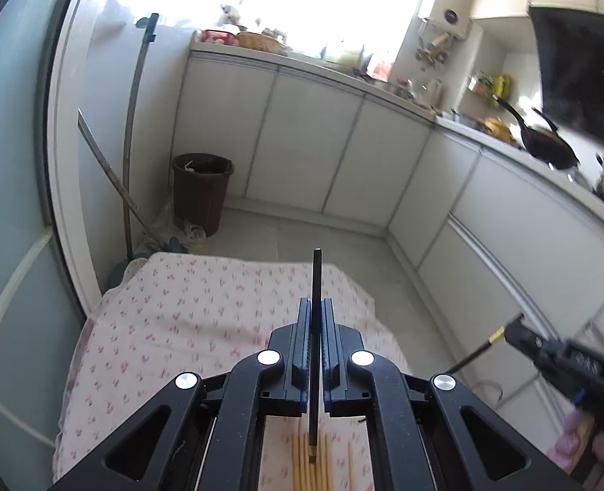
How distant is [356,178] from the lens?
1272mm

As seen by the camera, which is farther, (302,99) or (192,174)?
(302,99)

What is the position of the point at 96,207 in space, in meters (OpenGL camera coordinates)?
(-0.540, 0.095, -0.527)

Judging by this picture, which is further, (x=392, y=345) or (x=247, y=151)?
(x=247, y=151)

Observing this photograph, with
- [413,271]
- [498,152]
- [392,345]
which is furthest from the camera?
[413,271]

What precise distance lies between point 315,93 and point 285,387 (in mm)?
1174

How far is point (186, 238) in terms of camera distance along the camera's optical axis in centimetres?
93.8

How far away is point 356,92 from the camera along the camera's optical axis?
101.8cm

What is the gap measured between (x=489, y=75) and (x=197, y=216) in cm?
190.6

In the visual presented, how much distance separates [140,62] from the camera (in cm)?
37.8

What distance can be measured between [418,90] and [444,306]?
1296 millimetres

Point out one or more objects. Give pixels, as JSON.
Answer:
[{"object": "pale bamboo chopsticks", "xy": [313, 476]}]

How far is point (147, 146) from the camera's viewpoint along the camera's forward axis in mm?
794

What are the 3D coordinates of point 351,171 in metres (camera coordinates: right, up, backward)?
(0.241, 0.365, -1.245)

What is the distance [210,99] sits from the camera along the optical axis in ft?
3.169

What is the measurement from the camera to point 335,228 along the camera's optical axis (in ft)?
4.761

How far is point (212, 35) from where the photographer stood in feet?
2.792

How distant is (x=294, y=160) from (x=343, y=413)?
120.2cm
